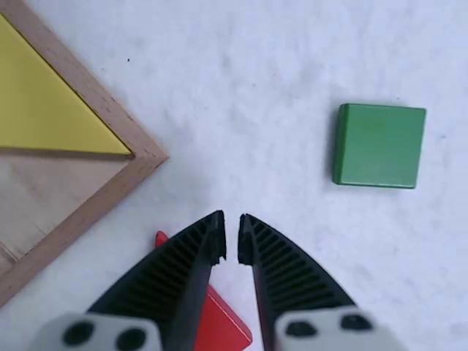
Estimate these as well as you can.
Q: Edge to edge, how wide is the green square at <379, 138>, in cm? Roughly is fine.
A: Around 3 centimeters.
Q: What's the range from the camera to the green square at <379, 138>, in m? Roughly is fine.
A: Around 0.14 meters.
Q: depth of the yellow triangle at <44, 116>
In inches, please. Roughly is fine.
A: Around 5 inches.
